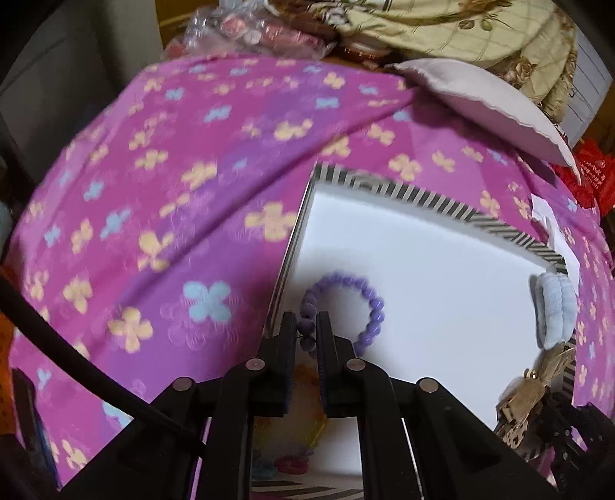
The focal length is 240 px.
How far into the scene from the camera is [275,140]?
0.779 feet

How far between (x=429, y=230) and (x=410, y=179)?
0.07m

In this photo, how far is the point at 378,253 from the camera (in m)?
0.18

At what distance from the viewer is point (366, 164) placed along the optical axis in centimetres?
23.4

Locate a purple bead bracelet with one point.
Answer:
(373,303)

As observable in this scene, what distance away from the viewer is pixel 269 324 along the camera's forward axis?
14.7 cm

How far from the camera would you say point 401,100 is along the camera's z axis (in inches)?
12.02

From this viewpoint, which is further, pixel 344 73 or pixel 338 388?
pixel 344 73

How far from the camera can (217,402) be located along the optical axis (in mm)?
61

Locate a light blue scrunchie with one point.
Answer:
(554,312)

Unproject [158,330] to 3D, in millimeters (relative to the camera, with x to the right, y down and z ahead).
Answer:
(-114, 55, 148)

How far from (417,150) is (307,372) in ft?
0.91

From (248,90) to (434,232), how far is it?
33.8 cm

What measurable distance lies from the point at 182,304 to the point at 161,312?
0.02m

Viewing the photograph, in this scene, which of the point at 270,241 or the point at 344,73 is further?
the point at 344,73

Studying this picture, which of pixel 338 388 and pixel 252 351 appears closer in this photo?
pixel 338 388

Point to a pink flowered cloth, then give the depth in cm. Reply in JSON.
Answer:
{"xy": [162, 185], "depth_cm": 20.8}

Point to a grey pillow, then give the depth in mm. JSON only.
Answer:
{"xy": [484, 108], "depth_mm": 215}

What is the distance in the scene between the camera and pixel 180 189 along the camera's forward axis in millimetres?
205

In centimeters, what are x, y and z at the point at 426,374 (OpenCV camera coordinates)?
(8.9, 8.7, 14.5)

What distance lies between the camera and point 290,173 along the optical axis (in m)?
0.22
